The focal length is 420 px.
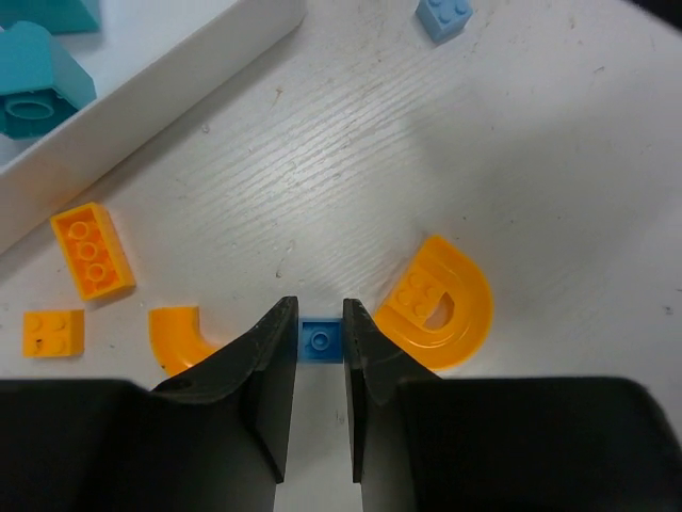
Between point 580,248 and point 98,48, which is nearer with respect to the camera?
point 98,48

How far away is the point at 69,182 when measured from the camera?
143 mm

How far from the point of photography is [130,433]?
0.111ft

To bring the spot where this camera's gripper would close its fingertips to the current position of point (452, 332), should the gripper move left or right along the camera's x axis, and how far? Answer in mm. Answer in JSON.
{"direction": "right", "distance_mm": 48}

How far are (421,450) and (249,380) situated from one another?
0.05m

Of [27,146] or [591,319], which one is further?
[591,319]

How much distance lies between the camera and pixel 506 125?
17.7 cm

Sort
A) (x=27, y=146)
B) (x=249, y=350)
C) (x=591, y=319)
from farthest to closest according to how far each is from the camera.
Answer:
(x=591, y=319) > (x=27, y=146) > (x=249, y=350)

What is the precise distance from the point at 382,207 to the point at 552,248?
7.6 cm

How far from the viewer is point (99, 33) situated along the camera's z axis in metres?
0.16

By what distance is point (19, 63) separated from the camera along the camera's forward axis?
123mm

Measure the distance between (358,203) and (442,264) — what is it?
0.04 metres

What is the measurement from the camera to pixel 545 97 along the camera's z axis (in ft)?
0.59

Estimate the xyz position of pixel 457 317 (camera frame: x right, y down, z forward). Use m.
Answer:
(0.044, 0.021, 0.162)

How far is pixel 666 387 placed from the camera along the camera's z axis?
180 mm

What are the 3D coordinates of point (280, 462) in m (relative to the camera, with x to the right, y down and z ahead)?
(-0.014, 0.046, 0.095)

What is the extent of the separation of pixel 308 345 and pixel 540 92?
0.15 metres

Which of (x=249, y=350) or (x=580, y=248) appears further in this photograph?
(x=580, y=248)

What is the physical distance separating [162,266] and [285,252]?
0.05 meters

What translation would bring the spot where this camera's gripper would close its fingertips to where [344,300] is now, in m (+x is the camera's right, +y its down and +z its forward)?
(0.006, -0.002, 0.002)

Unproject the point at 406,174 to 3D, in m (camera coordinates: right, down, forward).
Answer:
(0.026, -0.036, 0.171)

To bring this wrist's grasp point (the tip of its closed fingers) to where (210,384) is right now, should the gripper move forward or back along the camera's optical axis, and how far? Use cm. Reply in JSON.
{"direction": "back", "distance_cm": 7.5}

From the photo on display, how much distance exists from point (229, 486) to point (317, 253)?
11.0cm

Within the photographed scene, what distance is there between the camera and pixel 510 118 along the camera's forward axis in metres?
0.18

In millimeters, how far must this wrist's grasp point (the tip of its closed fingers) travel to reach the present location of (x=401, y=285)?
31

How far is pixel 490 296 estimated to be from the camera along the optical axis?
0.534 feet

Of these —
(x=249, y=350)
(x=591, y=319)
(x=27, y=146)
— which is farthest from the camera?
(x=591, y=319)
